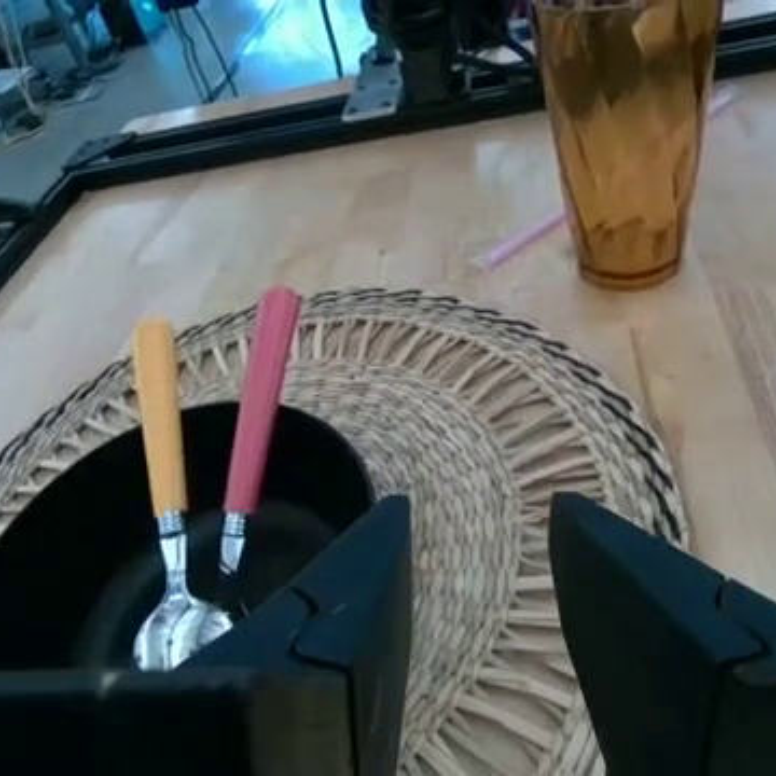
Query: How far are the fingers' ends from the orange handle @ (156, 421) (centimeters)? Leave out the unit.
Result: 21.9
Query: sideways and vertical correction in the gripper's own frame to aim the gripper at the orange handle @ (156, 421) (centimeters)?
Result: left 11.8 and down 5.5
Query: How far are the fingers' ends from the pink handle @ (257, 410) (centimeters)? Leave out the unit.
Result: 19.1
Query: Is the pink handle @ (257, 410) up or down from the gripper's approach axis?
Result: down
